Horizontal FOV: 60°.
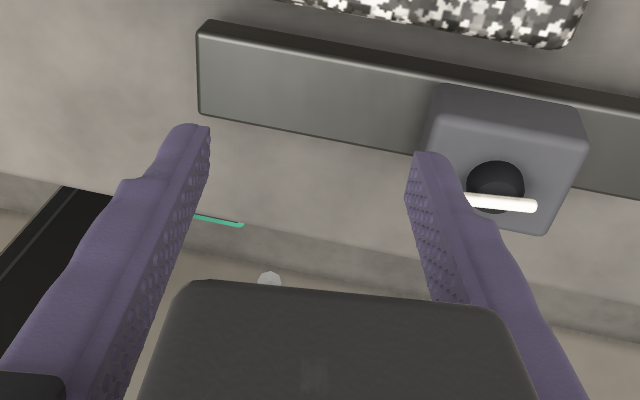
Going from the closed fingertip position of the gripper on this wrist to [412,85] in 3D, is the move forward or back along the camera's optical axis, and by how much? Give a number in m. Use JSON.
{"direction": "forward", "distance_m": 0.075}

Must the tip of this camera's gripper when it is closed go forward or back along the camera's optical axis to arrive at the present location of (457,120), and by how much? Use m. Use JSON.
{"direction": "forward", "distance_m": 0.040}

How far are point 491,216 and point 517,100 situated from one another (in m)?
0.05

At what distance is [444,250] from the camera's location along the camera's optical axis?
0.409 ft

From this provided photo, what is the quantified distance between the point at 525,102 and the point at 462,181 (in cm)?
4.1

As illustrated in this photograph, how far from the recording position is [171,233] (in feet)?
0.39

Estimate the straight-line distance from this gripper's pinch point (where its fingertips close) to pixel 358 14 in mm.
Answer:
93

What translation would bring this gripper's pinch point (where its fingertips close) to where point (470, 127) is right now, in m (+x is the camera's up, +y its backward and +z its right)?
(0.016, -0.040, 0.060)

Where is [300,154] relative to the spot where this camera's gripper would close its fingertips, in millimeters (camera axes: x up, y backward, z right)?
(14, -143, -8)

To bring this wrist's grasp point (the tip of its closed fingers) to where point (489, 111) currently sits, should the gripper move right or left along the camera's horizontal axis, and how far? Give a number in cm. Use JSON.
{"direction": "right", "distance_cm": 6.9}

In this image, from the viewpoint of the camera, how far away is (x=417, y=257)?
0.34 m

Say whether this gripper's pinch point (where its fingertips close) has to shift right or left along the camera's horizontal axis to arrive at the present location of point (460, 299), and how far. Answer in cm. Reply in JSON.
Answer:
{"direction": "right", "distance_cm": 3.1}

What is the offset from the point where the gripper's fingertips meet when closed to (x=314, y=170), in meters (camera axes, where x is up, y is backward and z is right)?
(0.006, -0.148, 0.000)

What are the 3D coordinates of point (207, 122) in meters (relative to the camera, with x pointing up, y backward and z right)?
(0.044, -0.308, -0.063)

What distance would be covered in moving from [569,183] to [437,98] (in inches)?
2.42

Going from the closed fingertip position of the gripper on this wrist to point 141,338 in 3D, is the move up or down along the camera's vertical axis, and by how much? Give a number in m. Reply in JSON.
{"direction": "down", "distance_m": 0.037}

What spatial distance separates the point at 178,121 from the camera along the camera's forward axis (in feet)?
1.02

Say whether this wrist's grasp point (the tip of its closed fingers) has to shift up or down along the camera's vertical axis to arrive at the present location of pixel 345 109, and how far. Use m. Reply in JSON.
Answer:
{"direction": "up", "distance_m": 0.031}

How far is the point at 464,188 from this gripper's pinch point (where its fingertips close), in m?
0.09

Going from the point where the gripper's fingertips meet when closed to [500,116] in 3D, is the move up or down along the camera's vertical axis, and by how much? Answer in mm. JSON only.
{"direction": "up", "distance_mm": 21}
